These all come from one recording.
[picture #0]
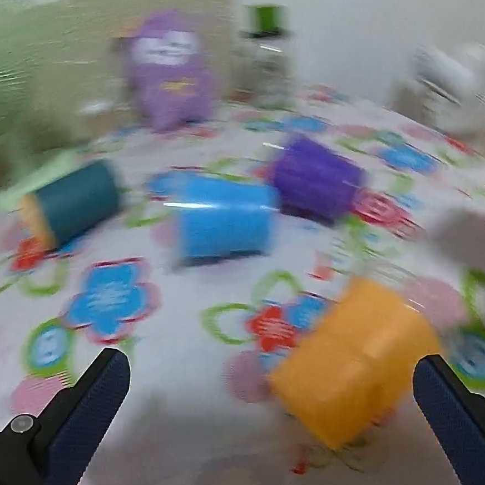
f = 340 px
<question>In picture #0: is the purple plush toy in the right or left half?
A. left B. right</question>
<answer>A. left</answer>
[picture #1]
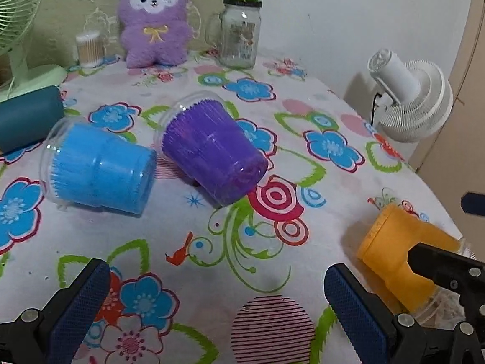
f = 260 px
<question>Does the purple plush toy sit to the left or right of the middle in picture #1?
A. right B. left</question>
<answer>B. left</answer>
